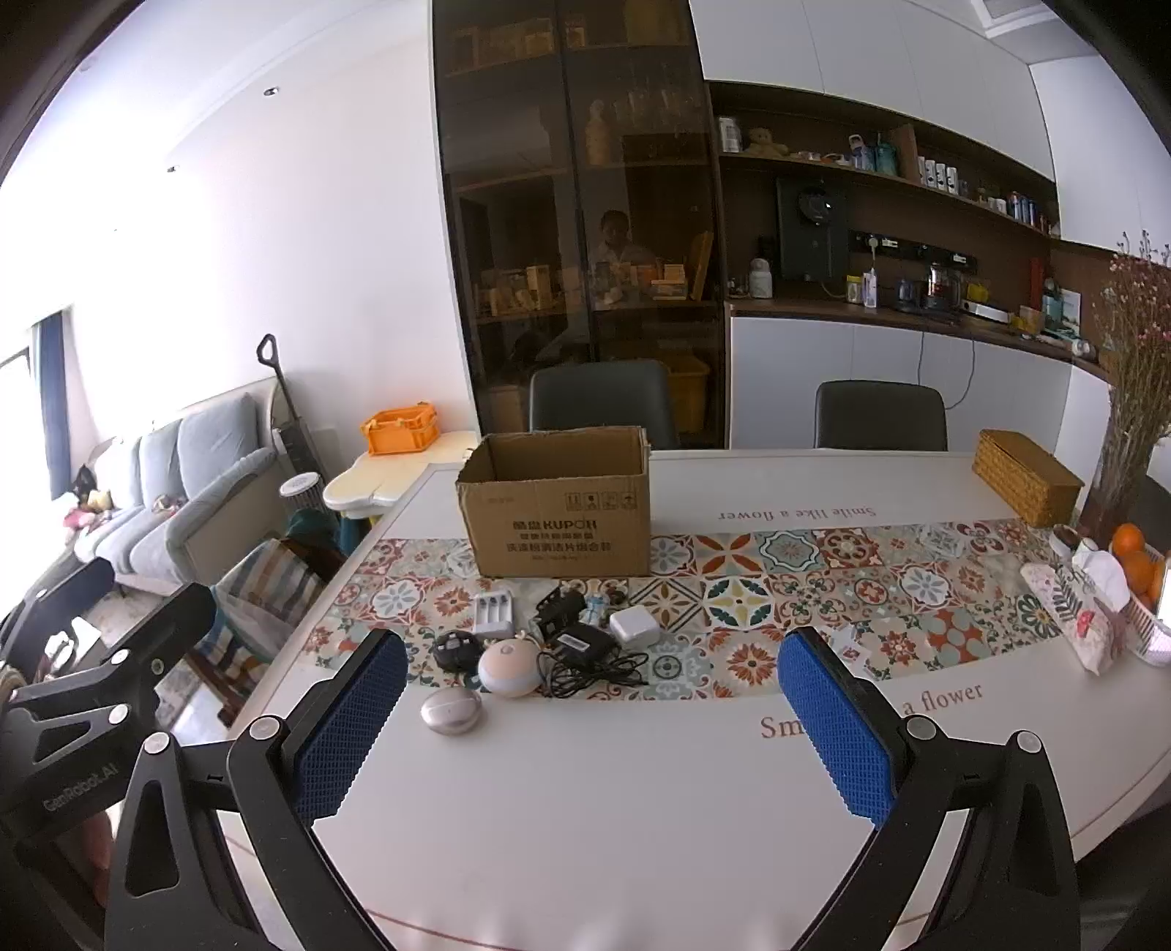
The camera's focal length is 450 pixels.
(1) Looking at this photo, what's the depth of the white table @ (623,805) (centimeters)? Reply in plain English.
Solution: Its depth is about 31.7cm.
(2) Looking at this photo, what's the depth of the white battery charger @ (492,613) (centimeters)? Reply in plain English.
Solution: Its depth is about 53.3cm.
(3) Looking at this photo, what's the depth of the silver oval case @ (452,712) (centimeters)? Reply in plain English.
Solution: Its depth is about 38.5cm.
(4) Looking at this photo, what's the depth of the white charger cube @ (634,628) (centimeters)? Reply in plain English.
Solution: Its depth is about 46.3cm.
(5) Looking at this photo, what's the depth of the open cardboard box @ (560,513) (centimeters)? Reply in plain English.
Solution: Its depth is about 52.4cm.
(6) From this photo, how wide is the open cardboard box @ (560,513) (centimeters)? Reply in plain English.
Solution: It measures about 22.8cm.
